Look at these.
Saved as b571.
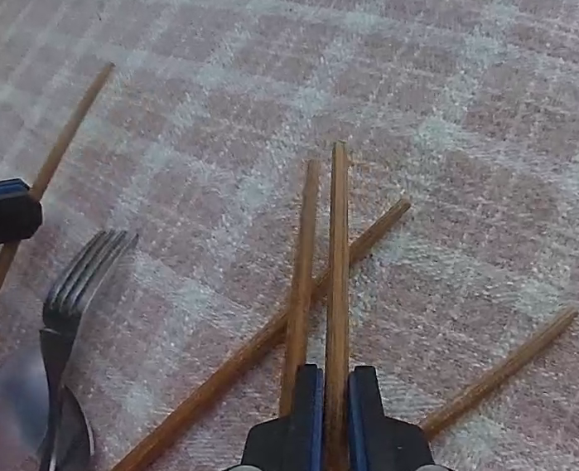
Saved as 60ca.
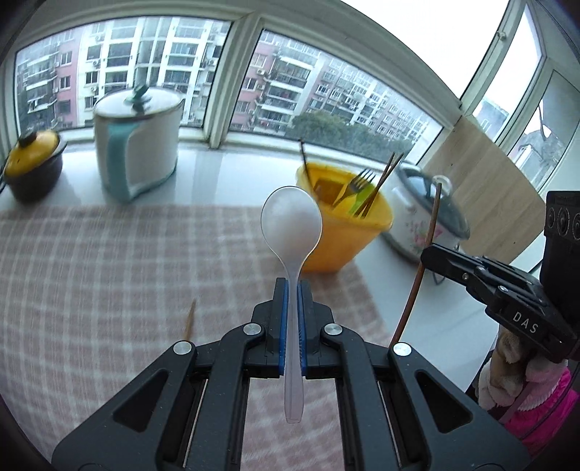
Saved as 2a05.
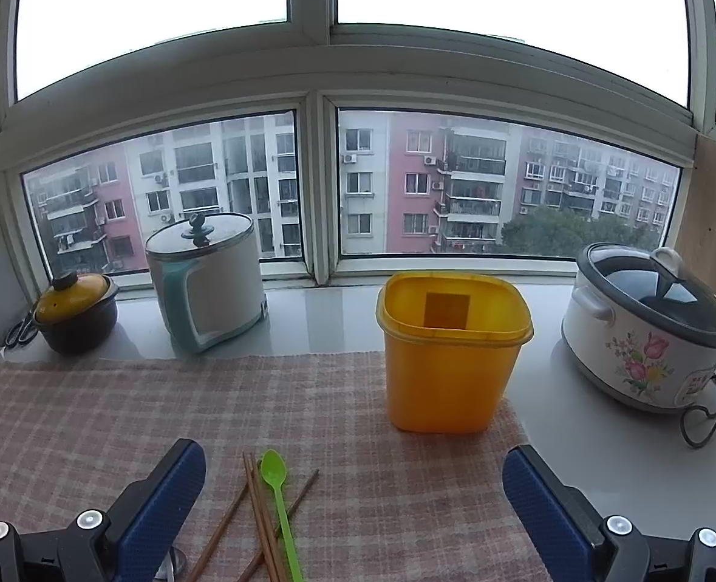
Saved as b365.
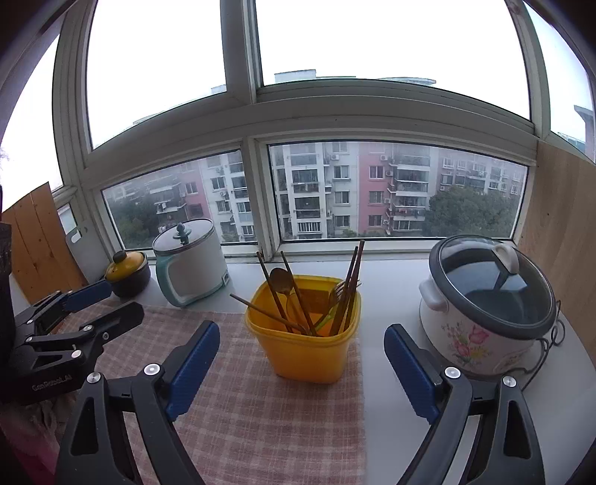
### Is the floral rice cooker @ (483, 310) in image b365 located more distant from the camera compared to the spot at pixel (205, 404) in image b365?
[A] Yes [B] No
[B]

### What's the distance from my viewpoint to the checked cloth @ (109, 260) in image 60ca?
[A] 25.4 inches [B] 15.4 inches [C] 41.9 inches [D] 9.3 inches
[D]

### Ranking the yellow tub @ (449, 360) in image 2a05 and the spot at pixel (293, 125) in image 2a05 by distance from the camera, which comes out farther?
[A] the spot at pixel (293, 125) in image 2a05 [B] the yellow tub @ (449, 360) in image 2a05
[A]

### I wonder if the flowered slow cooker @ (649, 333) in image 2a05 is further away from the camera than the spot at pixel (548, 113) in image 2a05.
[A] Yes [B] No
[B]

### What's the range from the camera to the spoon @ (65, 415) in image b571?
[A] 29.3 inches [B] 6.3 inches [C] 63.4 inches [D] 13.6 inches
[B]

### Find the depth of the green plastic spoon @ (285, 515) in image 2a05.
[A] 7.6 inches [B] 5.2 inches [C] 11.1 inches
[C]

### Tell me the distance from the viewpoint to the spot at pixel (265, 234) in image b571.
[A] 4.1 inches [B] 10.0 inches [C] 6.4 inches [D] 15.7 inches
[C]

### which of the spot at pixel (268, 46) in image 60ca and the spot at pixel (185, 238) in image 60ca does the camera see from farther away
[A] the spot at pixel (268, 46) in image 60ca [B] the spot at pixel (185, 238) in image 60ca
[A]

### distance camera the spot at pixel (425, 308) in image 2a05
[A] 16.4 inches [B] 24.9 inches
[A]

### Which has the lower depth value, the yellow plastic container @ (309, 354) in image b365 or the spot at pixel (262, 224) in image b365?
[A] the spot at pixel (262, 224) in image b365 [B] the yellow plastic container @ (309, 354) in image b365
[B]

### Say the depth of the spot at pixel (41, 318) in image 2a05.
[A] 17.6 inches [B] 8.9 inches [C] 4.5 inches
[A]

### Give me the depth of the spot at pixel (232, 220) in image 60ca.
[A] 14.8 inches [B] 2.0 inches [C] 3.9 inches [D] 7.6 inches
[A]

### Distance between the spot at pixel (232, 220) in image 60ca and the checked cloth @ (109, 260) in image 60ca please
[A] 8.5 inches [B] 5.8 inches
[A]

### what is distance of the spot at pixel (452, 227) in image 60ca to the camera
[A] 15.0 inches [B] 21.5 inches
[A]

